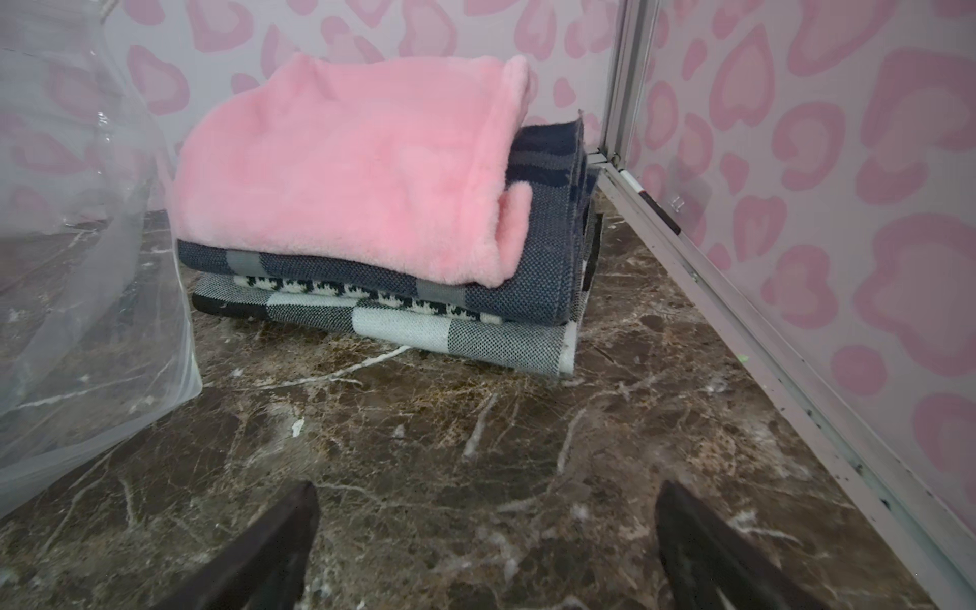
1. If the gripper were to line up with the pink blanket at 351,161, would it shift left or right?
left
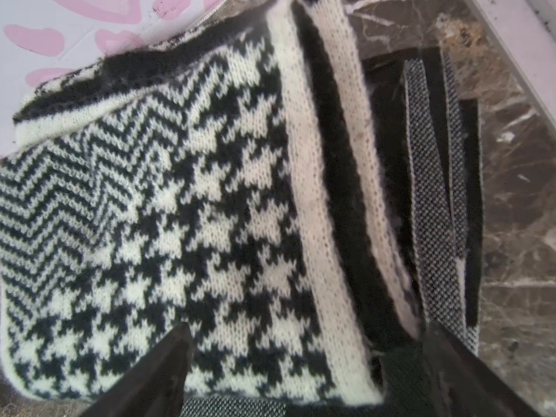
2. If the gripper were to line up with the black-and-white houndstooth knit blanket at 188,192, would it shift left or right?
left
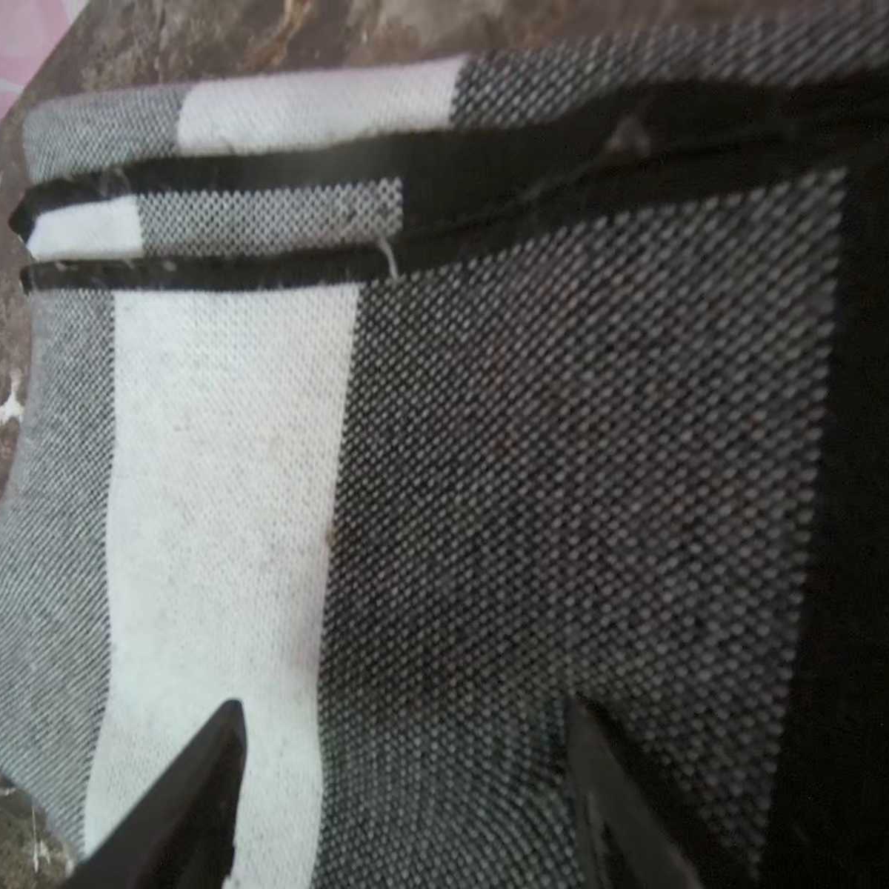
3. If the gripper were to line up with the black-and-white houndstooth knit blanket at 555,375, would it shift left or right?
right
